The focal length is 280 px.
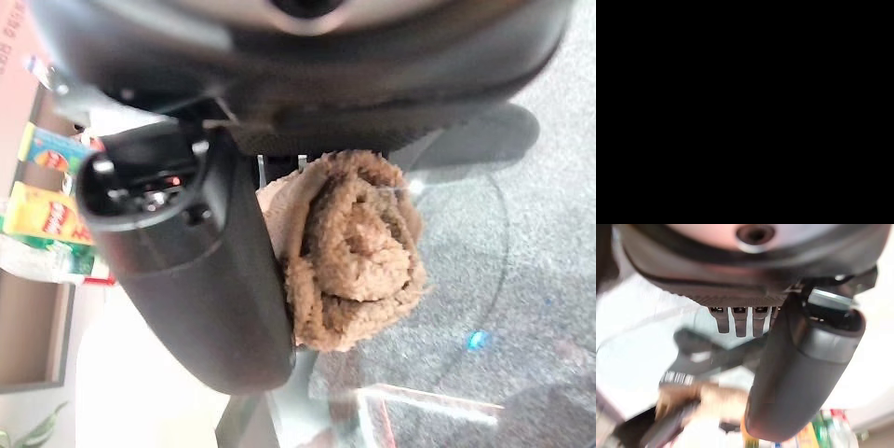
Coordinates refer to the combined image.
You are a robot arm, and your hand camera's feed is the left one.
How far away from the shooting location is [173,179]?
6.2 cm

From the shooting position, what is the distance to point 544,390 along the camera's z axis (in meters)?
0.421

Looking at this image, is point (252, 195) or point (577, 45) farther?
point (577, 45)

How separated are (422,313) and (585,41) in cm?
54.4

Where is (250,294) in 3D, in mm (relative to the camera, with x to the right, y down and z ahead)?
(-12, 16, 75)

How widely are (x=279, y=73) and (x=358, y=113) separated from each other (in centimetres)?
2.0

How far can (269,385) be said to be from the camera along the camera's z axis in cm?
9.0

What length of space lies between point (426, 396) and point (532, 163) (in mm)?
449

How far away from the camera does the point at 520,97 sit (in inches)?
19.89

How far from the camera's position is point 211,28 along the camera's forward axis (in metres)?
0.044

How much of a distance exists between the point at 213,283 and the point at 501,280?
56.6 centimetres

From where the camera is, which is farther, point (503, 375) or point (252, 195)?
point (503, 375)

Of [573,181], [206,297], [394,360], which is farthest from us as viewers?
[394,360]

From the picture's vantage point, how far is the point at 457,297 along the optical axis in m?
0.521

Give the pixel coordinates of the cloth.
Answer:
[349, 252]

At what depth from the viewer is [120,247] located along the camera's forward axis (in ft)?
0.186

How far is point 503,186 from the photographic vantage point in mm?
509

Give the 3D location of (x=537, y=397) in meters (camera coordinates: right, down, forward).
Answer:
(0.366, 0.248, 0.423)
